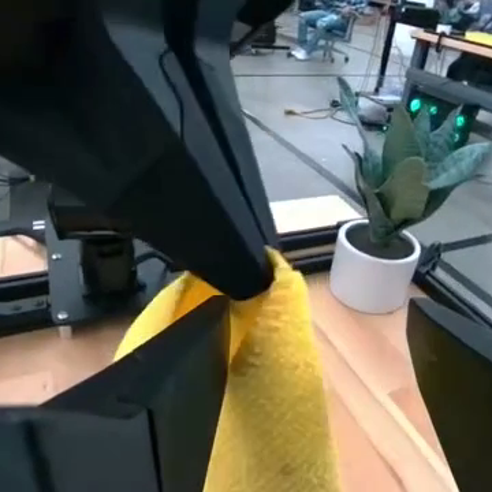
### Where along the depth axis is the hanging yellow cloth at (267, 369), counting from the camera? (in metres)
0.099

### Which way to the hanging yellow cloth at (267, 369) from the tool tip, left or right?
left

